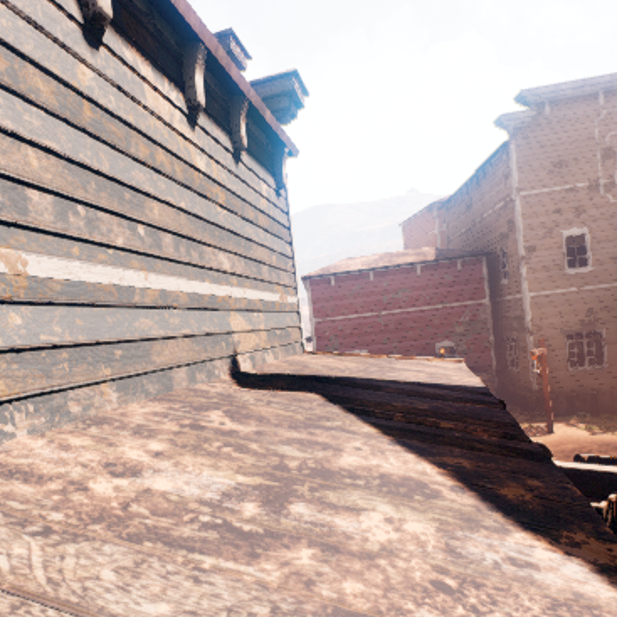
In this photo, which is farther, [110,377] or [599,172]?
[599,172]

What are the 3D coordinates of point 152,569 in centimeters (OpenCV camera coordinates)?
(-39, 66, 125)

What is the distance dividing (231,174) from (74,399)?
11.8 ft

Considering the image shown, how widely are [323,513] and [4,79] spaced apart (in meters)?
2.35

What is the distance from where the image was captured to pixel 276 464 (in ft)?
7.59

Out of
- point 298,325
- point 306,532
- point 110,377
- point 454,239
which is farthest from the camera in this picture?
point 454,239

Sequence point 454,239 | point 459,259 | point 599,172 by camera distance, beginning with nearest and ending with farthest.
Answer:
point 599,172
point 459,259
point 454,239

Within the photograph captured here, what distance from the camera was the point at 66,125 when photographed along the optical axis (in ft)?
9.37

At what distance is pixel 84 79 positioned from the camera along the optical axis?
309cm

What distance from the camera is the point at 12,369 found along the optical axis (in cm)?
217

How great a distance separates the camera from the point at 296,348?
7.61 metres

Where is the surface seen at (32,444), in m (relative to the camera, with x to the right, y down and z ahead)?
(-1.16, 0.57, 2.07)

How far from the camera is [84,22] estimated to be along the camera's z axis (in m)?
3.16

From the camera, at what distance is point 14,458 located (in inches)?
73.7

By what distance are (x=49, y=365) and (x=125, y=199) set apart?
1359mm

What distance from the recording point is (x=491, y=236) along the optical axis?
26715 millimetres

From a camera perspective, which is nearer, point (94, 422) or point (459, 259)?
point (94, 422)

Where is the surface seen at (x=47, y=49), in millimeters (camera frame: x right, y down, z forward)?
(-1379, -1354, 2775)

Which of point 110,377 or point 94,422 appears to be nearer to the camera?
point 94,422

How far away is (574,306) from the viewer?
2324 centimetres

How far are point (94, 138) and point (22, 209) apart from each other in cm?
91

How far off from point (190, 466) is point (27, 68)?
2.11 metres

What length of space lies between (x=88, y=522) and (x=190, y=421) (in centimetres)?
139
